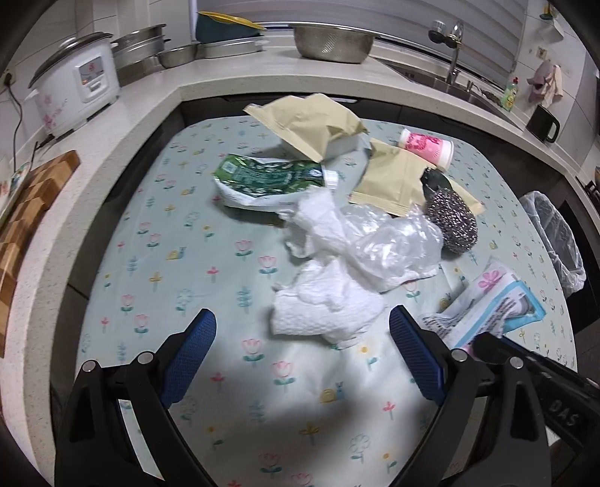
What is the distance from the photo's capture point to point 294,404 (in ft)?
0.460

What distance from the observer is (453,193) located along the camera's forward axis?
21.6cm

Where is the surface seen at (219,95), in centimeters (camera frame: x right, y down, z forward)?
(-17.2, -31.5, 39.7)

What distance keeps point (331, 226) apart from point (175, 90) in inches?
17.44

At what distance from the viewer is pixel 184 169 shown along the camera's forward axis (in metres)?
0.296

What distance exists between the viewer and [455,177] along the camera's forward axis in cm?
30.8

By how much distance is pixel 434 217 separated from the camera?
0.669ft

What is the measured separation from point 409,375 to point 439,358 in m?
0.114

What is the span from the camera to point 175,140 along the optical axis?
35.2cm

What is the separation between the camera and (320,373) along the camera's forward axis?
15.5cm

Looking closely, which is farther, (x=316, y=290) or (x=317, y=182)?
(x=317, y=182)

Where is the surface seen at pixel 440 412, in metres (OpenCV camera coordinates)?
(0.039, 0.048, 0.043)

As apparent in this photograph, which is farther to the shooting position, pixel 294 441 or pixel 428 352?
pixel 294 441

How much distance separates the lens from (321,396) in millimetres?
144

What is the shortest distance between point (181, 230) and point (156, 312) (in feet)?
0.315

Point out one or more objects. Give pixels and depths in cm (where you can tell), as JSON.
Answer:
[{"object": "clear crinkled plastic wrap", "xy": [390, 240]}, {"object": "desk", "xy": [158, 240], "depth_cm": 22.2}, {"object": "crumpled tan paper bag", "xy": [311, 124], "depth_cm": 22.8}, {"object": "white screw cap", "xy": [331, 180], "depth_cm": 23.1}, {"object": "pink-and-white paper cup", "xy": [428, 144], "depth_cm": 28.3}, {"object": "clear plastic bag", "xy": [559, 240]}]

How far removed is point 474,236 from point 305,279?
18.8 cm

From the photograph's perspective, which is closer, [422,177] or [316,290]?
[316,290]
